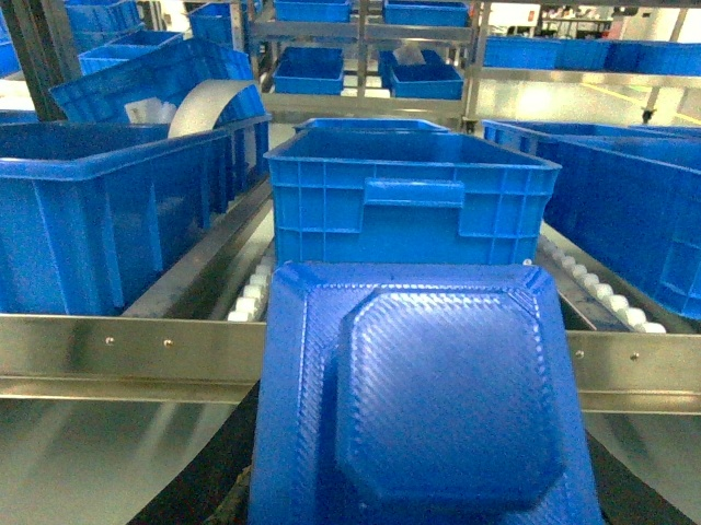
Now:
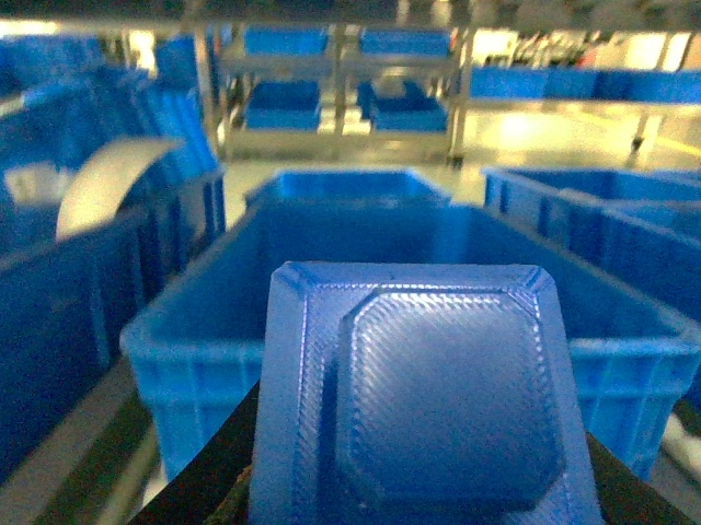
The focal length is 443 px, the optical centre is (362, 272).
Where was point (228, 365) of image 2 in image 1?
[318, 167]
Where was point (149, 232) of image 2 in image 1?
[227, 149]
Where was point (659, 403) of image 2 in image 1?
[537, 205]
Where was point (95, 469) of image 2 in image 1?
[218, 270]
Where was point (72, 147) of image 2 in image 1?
[174, 86]
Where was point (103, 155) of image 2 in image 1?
[201, 89]
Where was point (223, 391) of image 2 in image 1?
[314, 182]
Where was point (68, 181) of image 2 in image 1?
[169, 111]
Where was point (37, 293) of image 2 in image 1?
[182, 165]
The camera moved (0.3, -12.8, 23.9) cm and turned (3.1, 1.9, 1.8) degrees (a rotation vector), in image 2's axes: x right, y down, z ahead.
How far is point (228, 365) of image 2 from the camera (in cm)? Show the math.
In image 1: (318, 167)
Lens distortion: small
Corrected for the turn = (318, 167) rotated by (-3.1, -1.9, -1.8) degrees = (301, 193)
Parallax in y = 193 - 365 = -172 px
Pixels from centre = 193 - 272 = -79 px
Depth = (focal length * move down - pixels from centre * move ahead) / parallax = (443 * (-12.8) - (-79) * 23.9) / (-172) = (-5670.4 - (-1888.1)) / (-172) = -3782.3 / (-172) = 22.0 cm
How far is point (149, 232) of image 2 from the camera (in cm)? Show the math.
In image 1: (227, 149)
Lens distortion: small
Corrected for the turn = (227, 149) rotated by (-3.1, -1.9, -1.8) degrees = (209, 178)
Parallax in x = 209 - 149 = 60 px
Pixels from centre = 209 - 362 = -153 px
Depth = (focal length * move right - pixels from centre * move ahead) / parallax = (443 * 0.3 - (-153) * 23.9) / 60 = (132.9 - (-3656.7)) / 60 = 3789.6 / 60 = 63.2 cm
